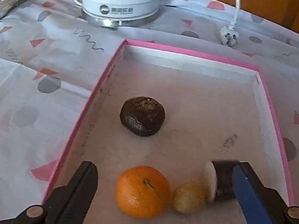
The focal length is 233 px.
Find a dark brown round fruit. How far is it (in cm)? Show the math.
Pixel: (143, 115)
Edge pixels: (122, 105), (161, 125)
Apparent size = sqrt((161 - 122)^2 + (125 - 105)^2) = 44 px
True size: about 4.1 cm
Depth = focal length * true size / apparent size = 233 * 4.1 / 44 = 21.7 cm
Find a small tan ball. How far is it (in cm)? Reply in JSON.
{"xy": [189, 198], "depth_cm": 16.1}
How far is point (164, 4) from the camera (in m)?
0.47
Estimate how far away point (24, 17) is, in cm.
38.1
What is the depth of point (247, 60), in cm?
33.0
